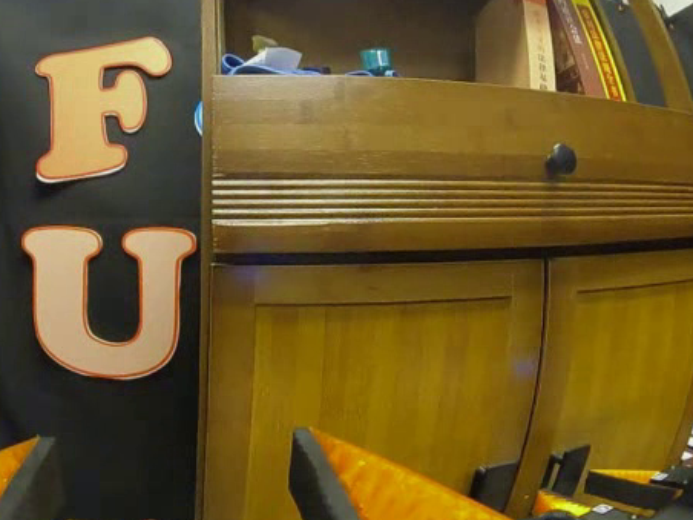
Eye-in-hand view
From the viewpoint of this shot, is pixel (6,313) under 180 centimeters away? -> Yes.
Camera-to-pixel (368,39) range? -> About 77.5 centimeters.
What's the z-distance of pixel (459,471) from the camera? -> About 39.3 centimeters.
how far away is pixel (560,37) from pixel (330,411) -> About 60.8 centimeters.
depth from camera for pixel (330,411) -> About 36.5 centimeters.
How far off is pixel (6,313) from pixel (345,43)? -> About 83.5 centimeters.
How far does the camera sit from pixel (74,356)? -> About 75.5 centimeters.
